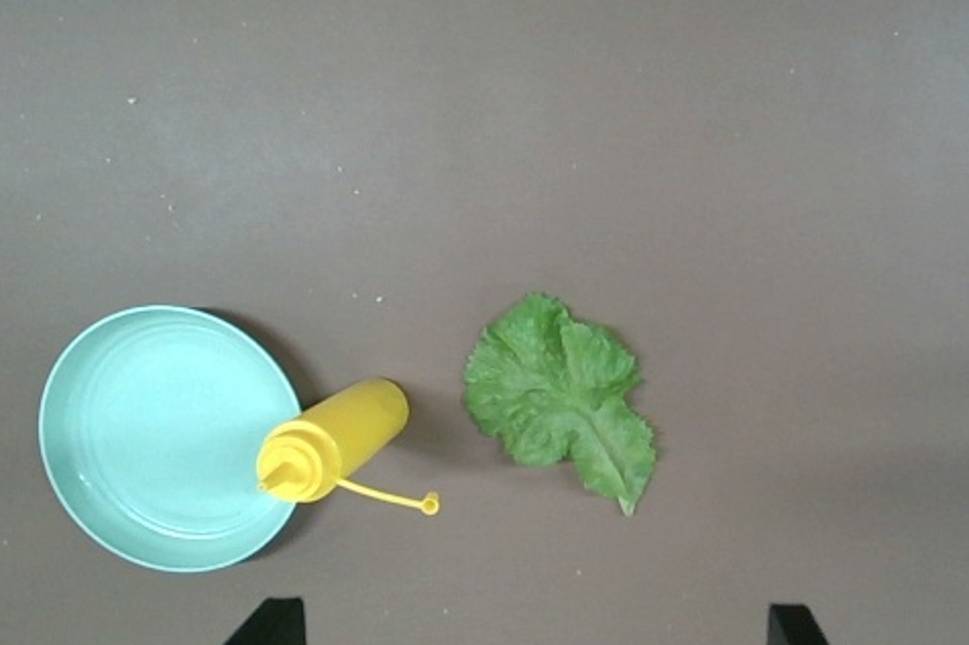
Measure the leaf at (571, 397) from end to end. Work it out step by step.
Actual size ~ 14.3 cm
Endpoints: (474, 349), (654, 439)
Size in pixels = sqrt((654 - 474)**2 + (439 - 349)**2) = 201 px
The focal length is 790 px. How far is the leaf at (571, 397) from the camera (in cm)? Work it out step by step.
Depth = focal length * actual size / size in pixels = 790 * 14.3 / 201 = 56.2 cm
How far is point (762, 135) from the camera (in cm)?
53.5
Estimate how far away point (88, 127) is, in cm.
56.0
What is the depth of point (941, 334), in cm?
54.7
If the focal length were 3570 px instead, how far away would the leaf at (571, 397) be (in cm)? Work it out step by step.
Depth = focal length * actual size / size in pixels = 3570 * 14.3 / 201 = 254.0 cm
